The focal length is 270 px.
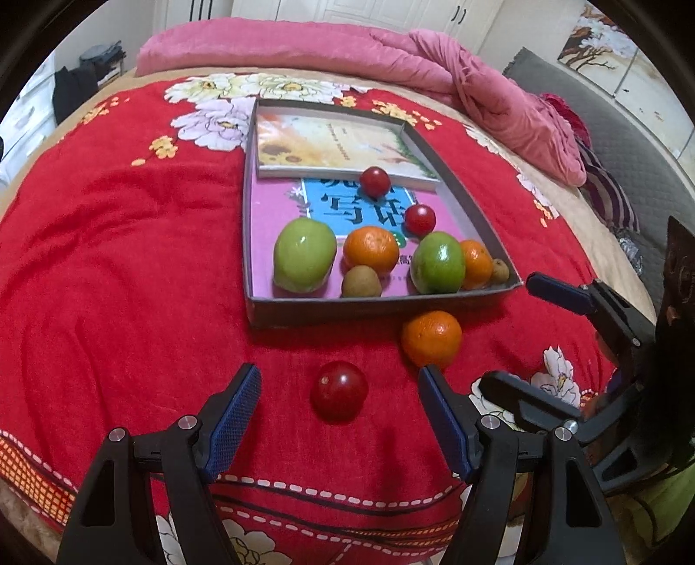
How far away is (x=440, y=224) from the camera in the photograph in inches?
10.14

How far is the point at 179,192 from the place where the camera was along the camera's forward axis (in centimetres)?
19.3

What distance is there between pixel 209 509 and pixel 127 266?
181 mm

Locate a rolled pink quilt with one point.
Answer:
(391, 56)

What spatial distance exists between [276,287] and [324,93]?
399 mm

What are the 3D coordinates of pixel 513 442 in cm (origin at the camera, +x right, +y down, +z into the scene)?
(5.2, 4.4, 6.1)

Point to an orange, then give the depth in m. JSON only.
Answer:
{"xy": [431, 337], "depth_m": 0.160}

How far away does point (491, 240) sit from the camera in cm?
23.3

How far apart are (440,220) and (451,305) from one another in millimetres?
117

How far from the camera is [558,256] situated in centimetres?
30.9

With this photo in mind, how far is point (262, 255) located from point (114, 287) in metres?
0.115

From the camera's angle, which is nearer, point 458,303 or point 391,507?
point 391,507

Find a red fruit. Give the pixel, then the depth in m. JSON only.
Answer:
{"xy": [339, 391], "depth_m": 0.137}

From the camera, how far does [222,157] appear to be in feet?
0.723

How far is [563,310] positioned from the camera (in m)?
0.251

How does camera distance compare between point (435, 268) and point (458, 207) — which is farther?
point (458, 207)

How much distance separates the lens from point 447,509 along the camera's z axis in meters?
0.133

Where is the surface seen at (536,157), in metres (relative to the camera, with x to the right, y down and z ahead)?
(0.574, -0.416, 0.554)

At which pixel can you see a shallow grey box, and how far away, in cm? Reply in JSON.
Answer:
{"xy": [373, 304], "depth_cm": 15.5}

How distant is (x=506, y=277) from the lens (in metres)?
0.207

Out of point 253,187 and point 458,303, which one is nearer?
point 458,303
